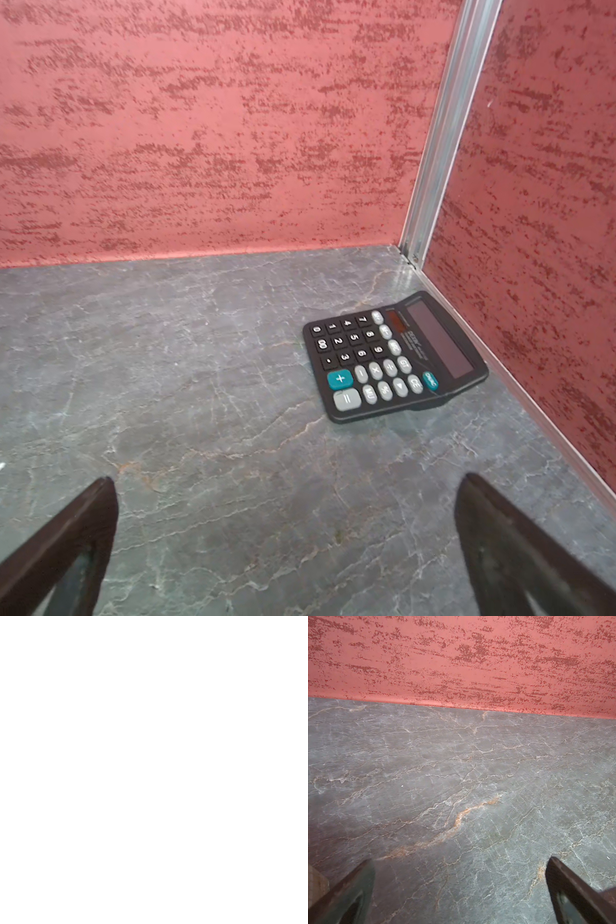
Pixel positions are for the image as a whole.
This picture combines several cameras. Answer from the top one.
- In the approach direction, what's the distance between the fingertips and the black calculator at column 391, row 357, in inches? Answer in a sentence.
- The fingertips would come level with the black calculator at column 391, row 357 after a forward move of 8.3 inches.
- Which way to the black calculator at column 391, row 357 from the tool tip, left or right? Answer in a sentence.
- For alignment with the black calculator at column 391, row 357, the direction of travel is right.
